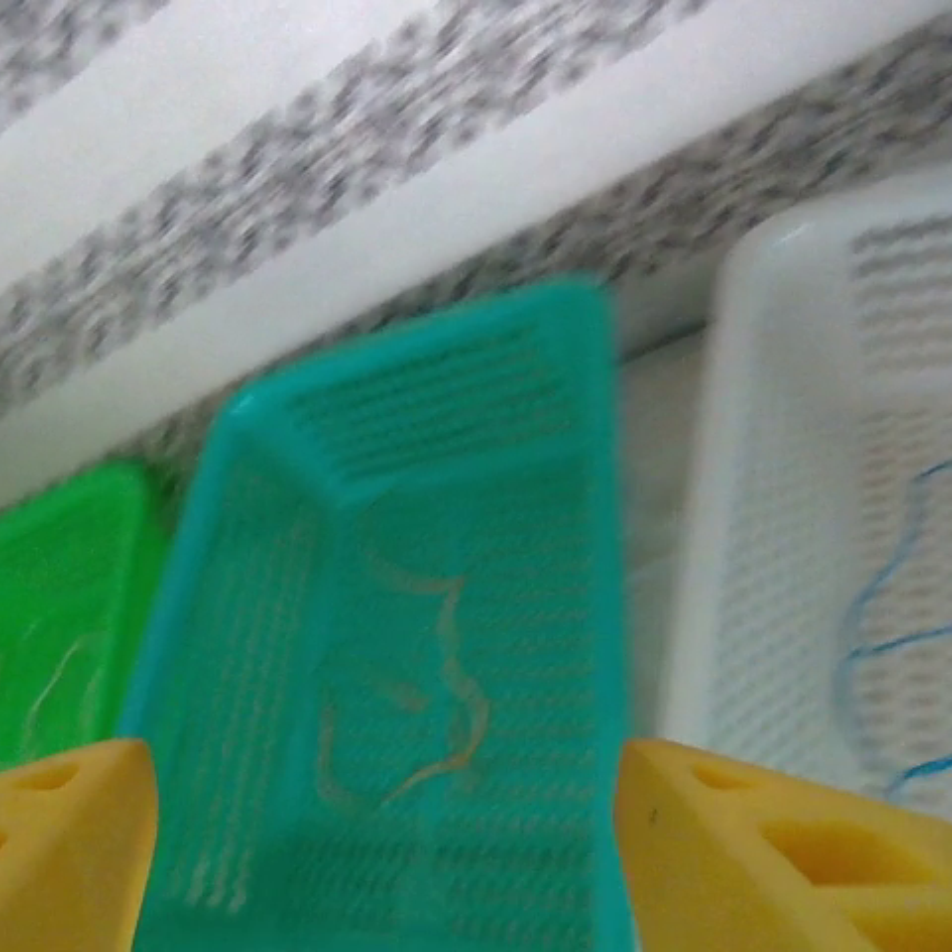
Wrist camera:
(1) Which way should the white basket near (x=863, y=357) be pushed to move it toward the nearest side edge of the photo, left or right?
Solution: Right
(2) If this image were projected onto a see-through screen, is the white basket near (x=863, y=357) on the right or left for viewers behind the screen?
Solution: Left
